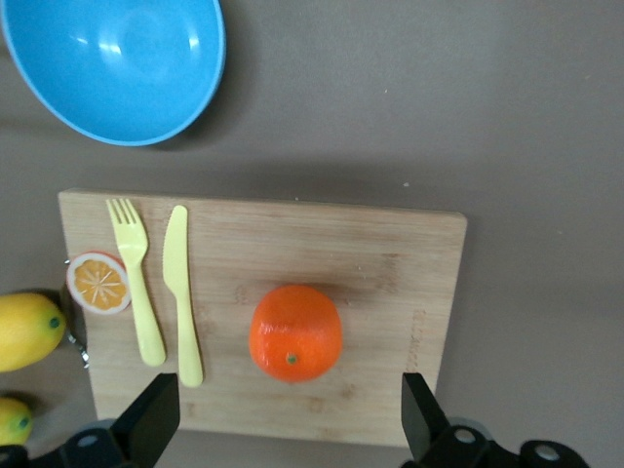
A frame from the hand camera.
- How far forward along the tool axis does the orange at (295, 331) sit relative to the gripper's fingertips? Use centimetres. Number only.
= 11.0
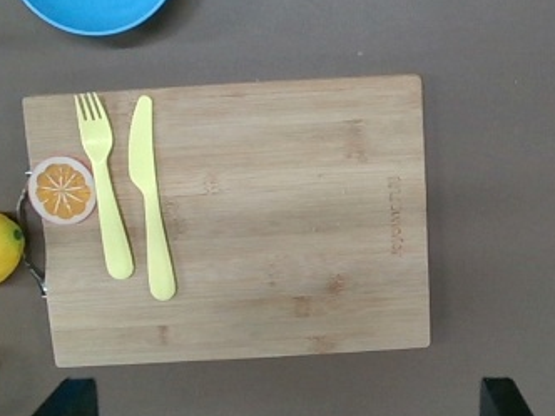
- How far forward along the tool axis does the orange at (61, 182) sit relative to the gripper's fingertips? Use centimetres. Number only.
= 37.6
